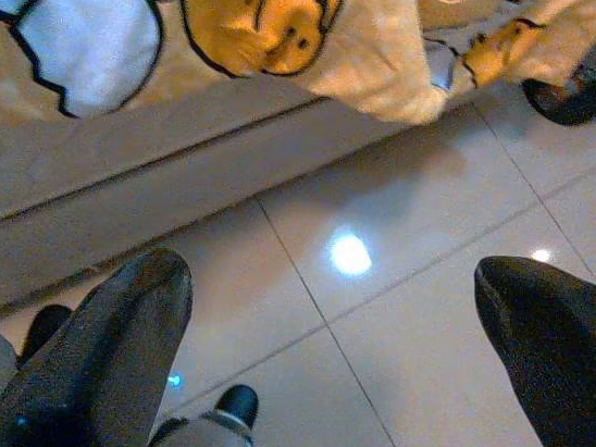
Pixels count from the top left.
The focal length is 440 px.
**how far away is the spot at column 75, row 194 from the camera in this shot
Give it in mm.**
467 mm

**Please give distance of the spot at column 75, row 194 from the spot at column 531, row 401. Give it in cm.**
47.9 cm

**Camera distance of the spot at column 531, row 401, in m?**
0.082 m

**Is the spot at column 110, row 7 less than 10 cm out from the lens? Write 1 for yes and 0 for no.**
0

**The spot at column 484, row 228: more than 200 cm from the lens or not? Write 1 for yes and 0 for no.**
0

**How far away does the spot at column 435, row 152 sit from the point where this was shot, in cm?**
87.8 cm

